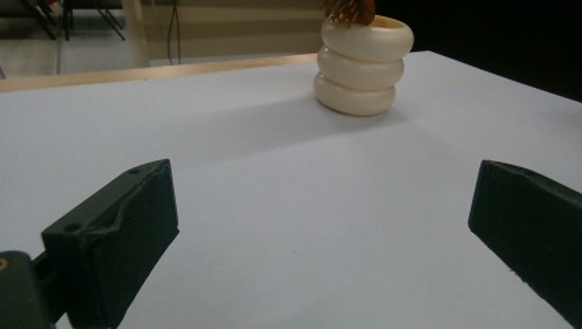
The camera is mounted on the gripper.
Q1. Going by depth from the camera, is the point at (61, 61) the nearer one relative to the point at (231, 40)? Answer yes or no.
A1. No.

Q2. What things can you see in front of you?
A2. I can see a white tabletop with a cream ringed pot on it, a brown object at the pot's top, my two dark gripper fingers, and some dark furniture legs in the background.

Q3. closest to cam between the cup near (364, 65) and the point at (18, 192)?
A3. The point at (18, 192).

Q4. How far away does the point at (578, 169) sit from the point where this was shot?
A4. Roughly 315mm.

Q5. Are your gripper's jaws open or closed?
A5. Open, with nothing between them.

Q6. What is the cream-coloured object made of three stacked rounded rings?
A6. It looks like a small ringed pot or vase.

